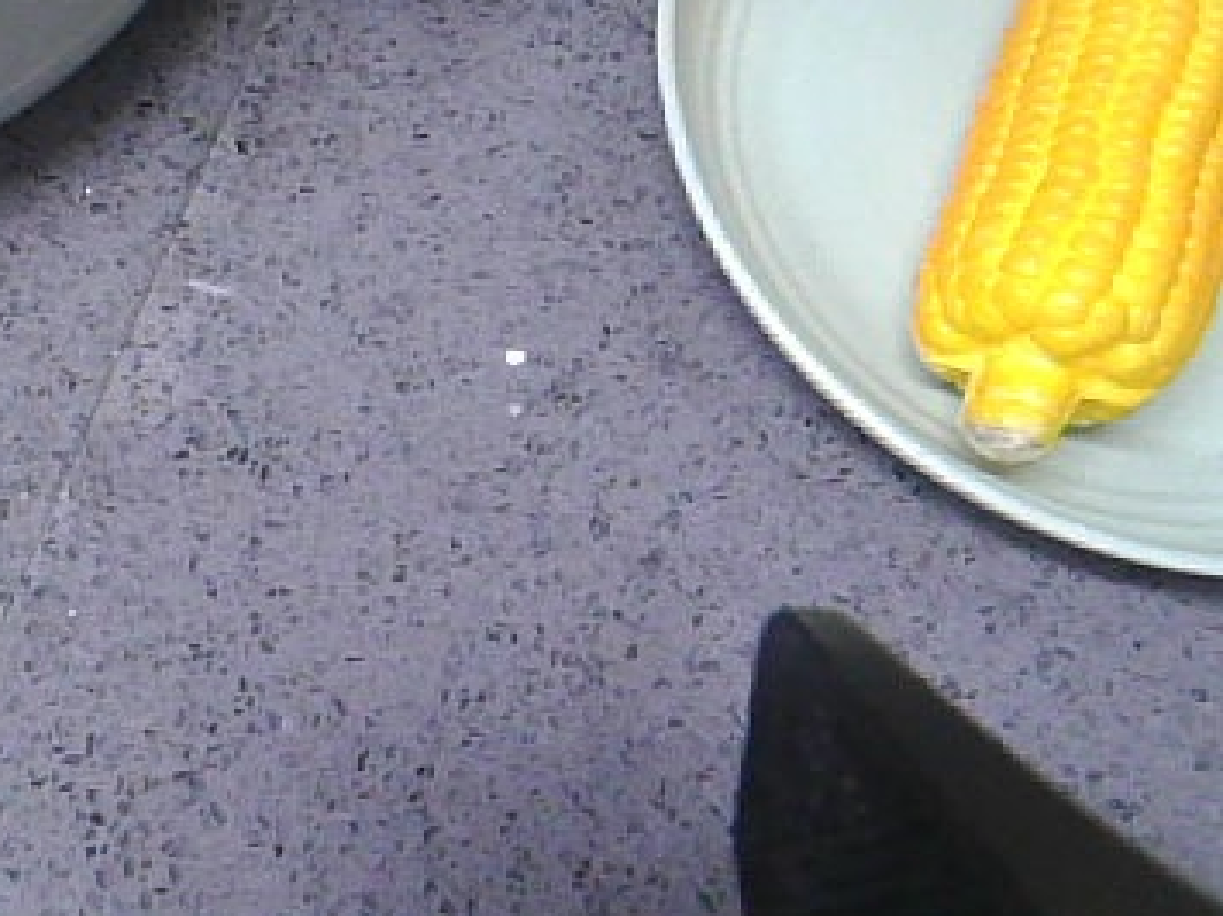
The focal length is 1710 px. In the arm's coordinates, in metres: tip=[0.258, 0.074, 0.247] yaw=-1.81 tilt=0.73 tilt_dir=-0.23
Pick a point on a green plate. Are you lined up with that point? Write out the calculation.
Green plate: at (780, 53)
Spot straight below the gripper: (351, 869)
Offset right in the picture ≈ 0.086 m
Offset up in the picture ≈ 0.162 m
Picture right, in the arm's axes = (cos(yaw), sin(yaw)) = (cos(-1.81), sin(-1.81)) = (-0.237, -0.972)
Picture up, in the arm's axes = (-sin(yaw), cos(yaw)) = (0.972, -0.237)
Move = offset right · picture right + offset up · picture up = 0.086 · (-0.237, -0.972) + 0.162 · (0.972, -0.237) = (0.137, -0.122) m
Goal = tip + move = (0.258, 0.074) + (0.137, -0.122) = (0.395, -0.048) m
Distance to move = √(0.137² + (-0.122)²) = 0.183 m
Lined up (within 0.02 m)? 0.183 ≥ 0.02, so no
